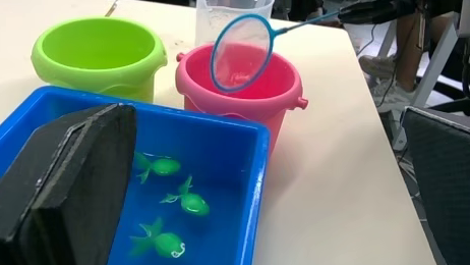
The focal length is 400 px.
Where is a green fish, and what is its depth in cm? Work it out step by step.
Location: (167, 244)
Opposite edges: (130, 236), (180, 239)
Size in the image = √((180 - 130)² + (239 - 236)²) = 50 px
Actual size ≈ 3.6 cm
Distance = focal length × actual size / size in the image = 400 × 3.6 / 50 = 28.8 cm
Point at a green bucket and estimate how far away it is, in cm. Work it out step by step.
Location: (72, 55)
Opposite edges: (36, 42), (164, 66)
Size in the image = √((164 - 36)² + (66 - 42)²) = 130 px
Actual size ≈ 11.5 cm
Distance = focal length × actual size / size in the image = 400 × 11.5 / 130 = 35.4 cm
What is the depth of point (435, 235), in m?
0.085
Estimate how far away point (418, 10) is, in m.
0.354
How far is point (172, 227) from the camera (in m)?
0.299
